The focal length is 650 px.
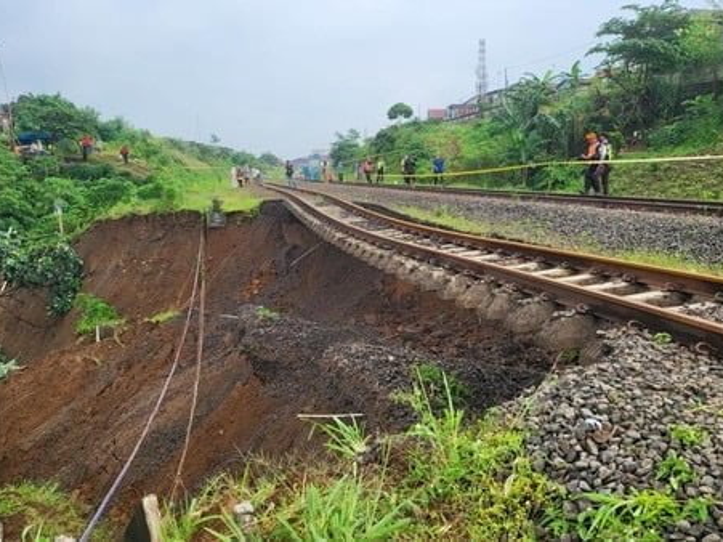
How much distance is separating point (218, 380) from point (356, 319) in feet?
6.65

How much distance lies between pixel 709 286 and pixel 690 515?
3546mm

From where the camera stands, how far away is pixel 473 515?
10.0 feet

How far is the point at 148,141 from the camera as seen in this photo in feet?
179

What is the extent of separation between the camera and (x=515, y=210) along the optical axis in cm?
1387

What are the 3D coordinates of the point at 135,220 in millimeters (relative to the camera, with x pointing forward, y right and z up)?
(20020, -6889, 1540)

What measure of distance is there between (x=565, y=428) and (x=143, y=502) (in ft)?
7.76

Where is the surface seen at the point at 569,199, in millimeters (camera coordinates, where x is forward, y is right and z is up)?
(14893, 4781, 1636)

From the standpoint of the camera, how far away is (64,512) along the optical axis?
695cm

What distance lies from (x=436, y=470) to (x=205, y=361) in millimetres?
5341

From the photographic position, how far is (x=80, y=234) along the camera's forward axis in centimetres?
2164

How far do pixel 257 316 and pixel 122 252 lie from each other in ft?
37.9

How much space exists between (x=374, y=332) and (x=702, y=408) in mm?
4334

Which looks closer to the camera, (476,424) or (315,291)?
(476,424)

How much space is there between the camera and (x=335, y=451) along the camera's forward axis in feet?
13.8

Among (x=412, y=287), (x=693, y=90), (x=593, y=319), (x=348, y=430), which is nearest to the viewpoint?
(x=348, y=430)

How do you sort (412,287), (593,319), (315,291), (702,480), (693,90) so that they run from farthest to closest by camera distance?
(693,90), (315,291), (412,287), (593,319), (702,480)

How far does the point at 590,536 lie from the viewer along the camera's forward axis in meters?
2.65

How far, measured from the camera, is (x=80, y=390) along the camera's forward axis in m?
10.7

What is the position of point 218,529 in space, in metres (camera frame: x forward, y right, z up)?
(3.74, -0.81, -1.48)

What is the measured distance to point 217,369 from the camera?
7622 mm

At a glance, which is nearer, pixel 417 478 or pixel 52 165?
pixel 417 478

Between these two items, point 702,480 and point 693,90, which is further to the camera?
point 693,90
